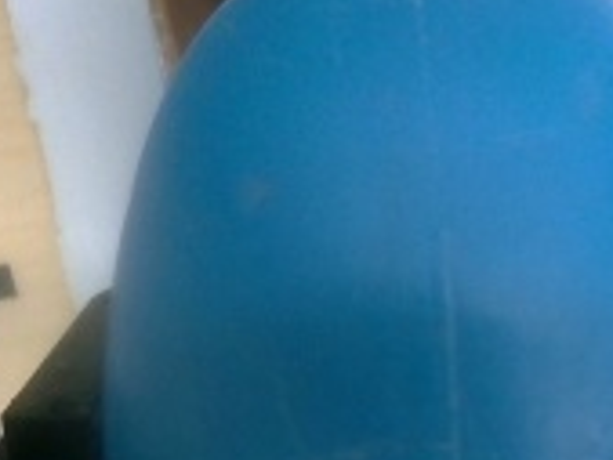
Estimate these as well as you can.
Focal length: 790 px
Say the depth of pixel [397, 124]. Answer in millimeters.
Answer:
70 millimeters
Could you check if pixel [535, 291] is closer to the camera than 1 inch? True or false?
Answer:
false
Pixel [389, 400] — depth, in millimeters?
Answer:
62 millimeters
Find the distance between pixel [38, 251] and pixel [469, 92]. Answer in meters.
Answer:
0.444 meters
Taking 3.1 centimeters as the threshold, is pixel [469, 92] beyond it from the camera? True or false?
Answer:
true
